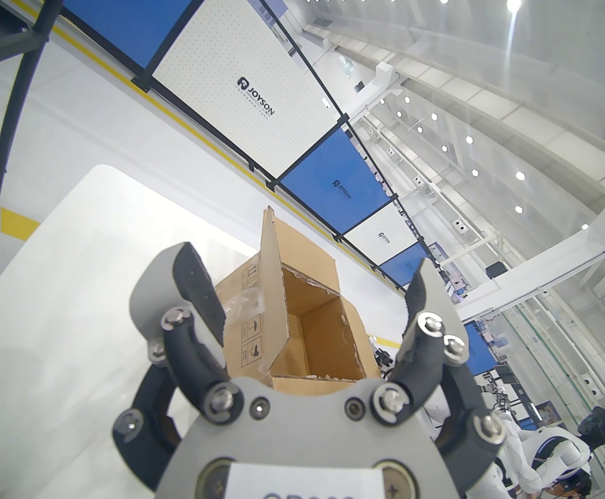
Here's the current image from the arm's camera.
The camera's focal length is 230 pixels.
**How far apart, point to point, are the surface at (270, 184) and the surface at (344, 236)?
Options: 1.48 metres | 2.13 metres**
1.48 metres

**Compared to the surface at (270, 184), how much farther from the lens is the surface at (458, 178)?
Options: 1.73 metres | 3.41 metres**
3.41 metres

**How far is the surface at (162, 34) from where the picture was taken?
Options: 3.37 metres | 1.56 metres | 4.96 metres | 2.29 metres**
1.56 metres

